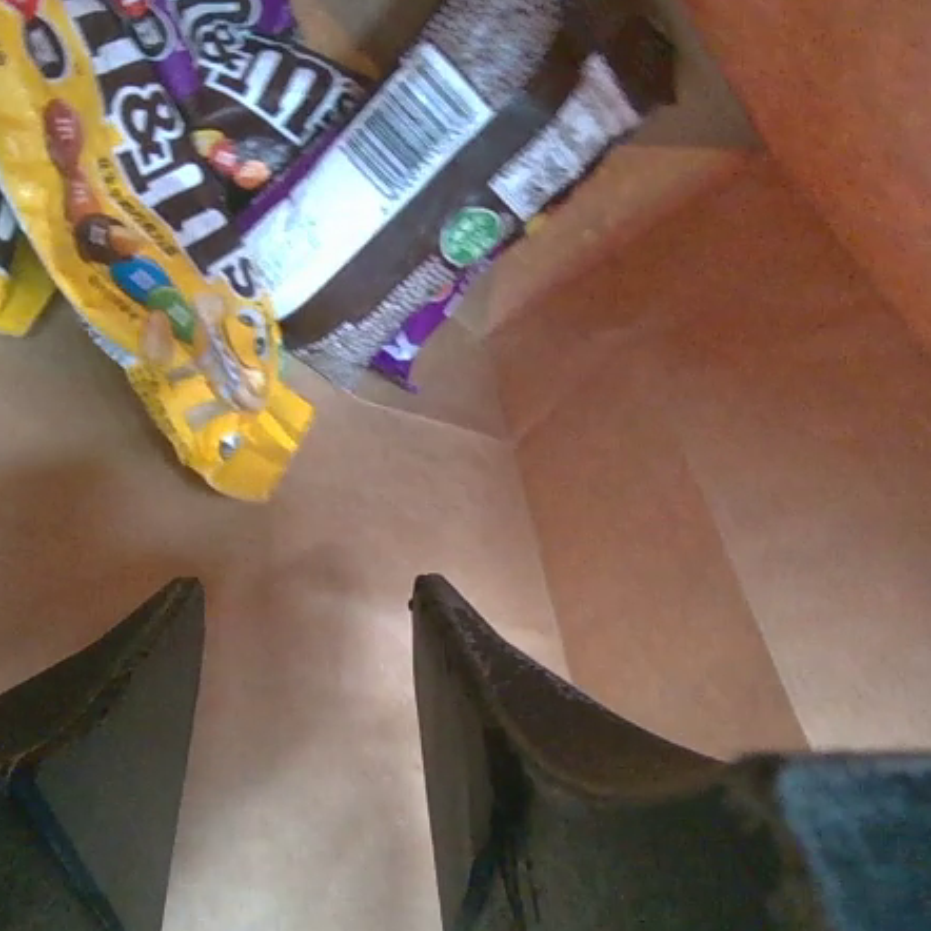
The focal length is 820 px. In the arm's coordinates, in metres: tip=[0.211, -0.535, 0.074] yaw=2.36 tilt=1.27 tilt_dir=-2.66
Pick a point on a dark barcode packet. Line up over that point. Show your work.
Dark barcode packet: pixel (536, 68)
Where the gripper would land: (148, 617)
Offset right in the image ≈ 0.038 m
Offset up in the image ≈ 0.121 m
Image right, in the arm's axes = (cos(yaw), sin(yaw)) = (cos(2.36), sin(2.36)) = (-0.710, 0.704)
Image up, in the arm's axes = (-sin(yaw), cos(yaw)) = (-0.704, -0.710)
Move = offset right * image right + offset up * image up = 0.038 * (-0.710, 0.704) + 0.121 * (-0.704, -0.710) = (-0.112, -0.059) m
Target = tip + move = (0.211, -0.535) + (-0.112, -0.059) = (0.099, -0.594) m
Length of the move = sqrt((-0.112)^2 + (-0.059)^2) = 0.127 m
Lined up before moving (within 0.02 m)? 0.127 >= 0.02, so no
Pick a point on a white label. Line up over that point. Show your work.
White label: pixel (428, 110)
Where the gripper would land: (148, 617)
Offset right in the image ≈ 0.024 m
Offset up in the image ≈ 0.112 m
Image right, in the arm's axes = (cos(yaw), sin(yaw)) = (cos(2.36), sin(2.36)) = (-0.710, 0.704)
Image up, in the arm's axes = (-sin(yaw), cos(yaw)) = (-0.704, -0.710)
Move = offset right * image right + offset up * image up = 0.024 * (-0.710, 0.704) + 0.112 * (-0.704, -0.710) = (-0.096, -0.063) m
Target = tip + move = (0.211, -0.535) + (-0.096, -0.063) = (0.115, -0.598) m
Length of the move = sqrt((-0.096)^2 + (-0.063)^2) = 0.115 m
Lined up before moving (within 0.02 m)? 0.115 >= 0.02, so no
